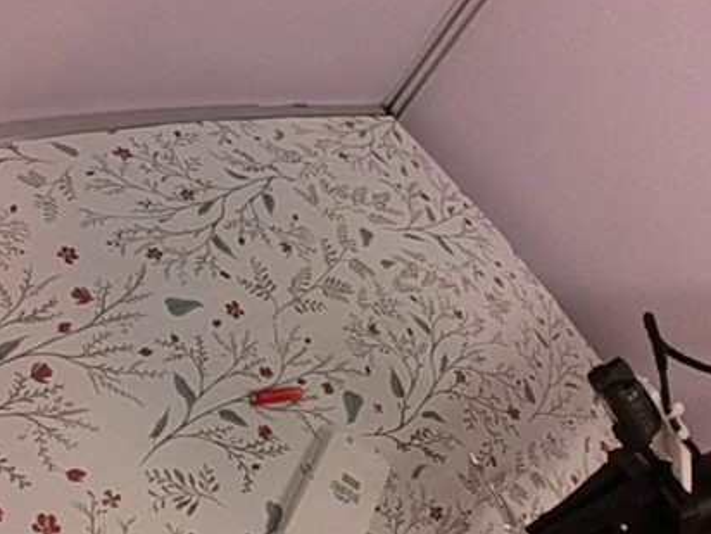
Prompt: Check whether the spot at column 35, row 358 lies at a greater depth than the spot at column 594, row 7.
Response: nope

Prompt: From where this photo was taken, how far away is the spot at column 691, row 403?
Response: approx. 763 millimeters

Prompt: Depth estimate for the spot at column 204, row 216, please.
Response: approx. 527 millimeters

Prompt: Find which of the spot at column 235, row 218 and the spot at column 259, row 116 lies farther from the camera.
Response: the spot at column 259, row 116

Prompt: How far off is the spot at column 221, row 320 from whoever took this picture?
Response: approx. 459 millimeters

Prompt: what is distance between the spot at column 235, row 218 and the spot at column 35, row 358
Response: approx. 249 millimeters

